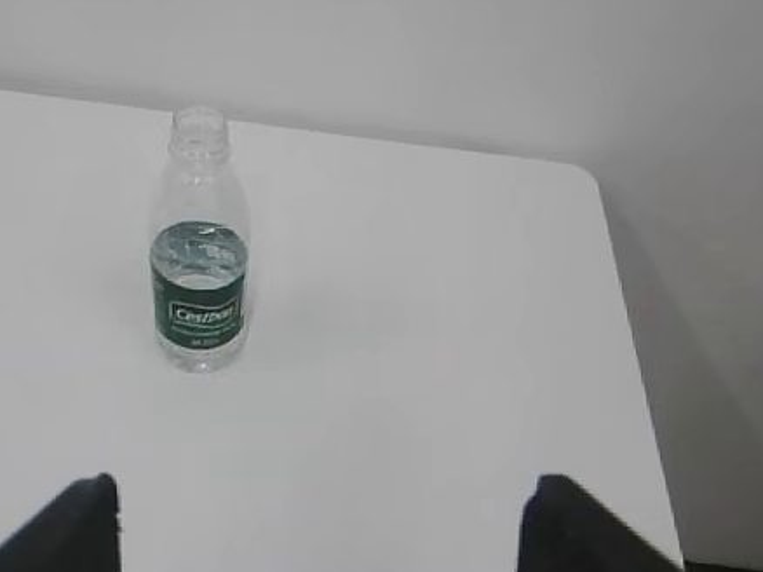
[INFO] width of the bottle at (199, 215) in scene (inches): 2.2
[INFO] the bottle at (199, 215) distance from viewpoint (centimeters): 46.8
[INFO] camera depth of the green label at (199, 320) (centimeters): 51.3
